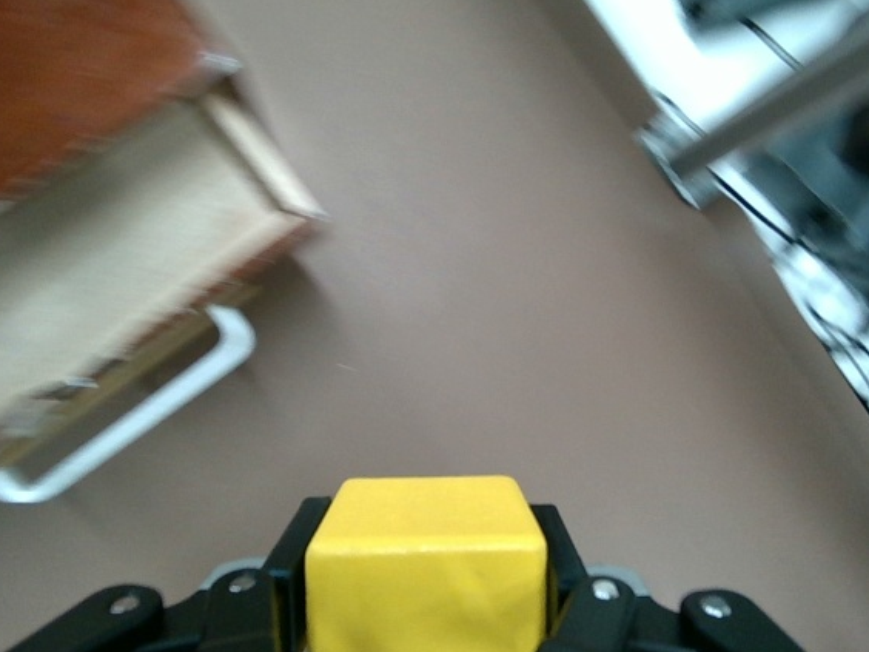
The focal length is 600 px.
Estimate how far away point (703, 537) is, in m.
0.593
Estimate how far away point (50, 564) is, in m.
0.482
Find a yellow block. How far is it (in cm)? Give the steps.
Position in the image: (429, 567)
Edge pixels: (307, 580), (544, 580)
Span in pixels = 544 − 307 = 237 px
Real span ≈ 4.8 cm
Distance from the camera = focal length × real span ÷ span in pixels = 600 × 4.8 ÷ 237 = 12.2 cm
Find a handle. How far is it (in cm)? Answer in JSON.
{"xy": [3, 484], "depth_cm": 34.2}
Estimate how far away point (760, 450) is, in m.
0.611
